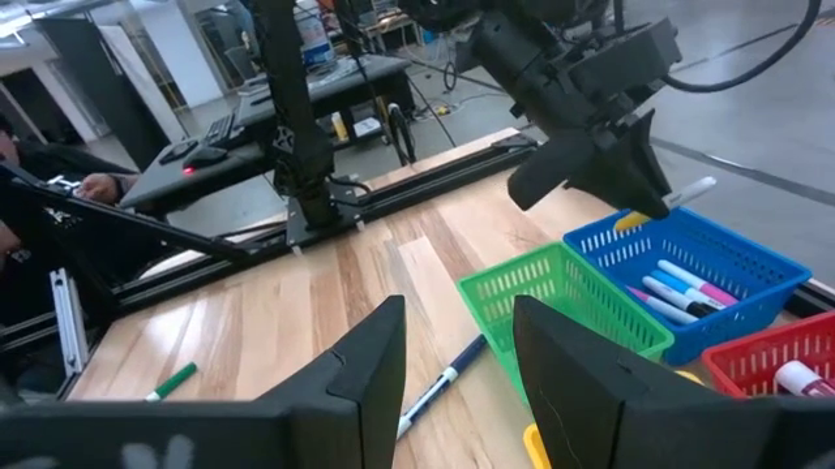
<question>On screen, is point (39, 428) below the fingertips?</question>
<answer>yes</answer>
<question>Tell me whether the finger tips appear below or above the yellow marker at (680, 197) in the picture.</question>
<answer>below</answer>
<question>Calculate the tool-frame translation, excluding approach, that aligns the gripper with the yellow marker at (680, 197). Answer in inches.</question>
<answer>right: 7.5 inches, down: 1.2 inches</answer>
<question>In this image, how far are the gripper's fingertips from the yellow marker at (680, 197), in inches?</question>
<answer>11.5 inches</answer>
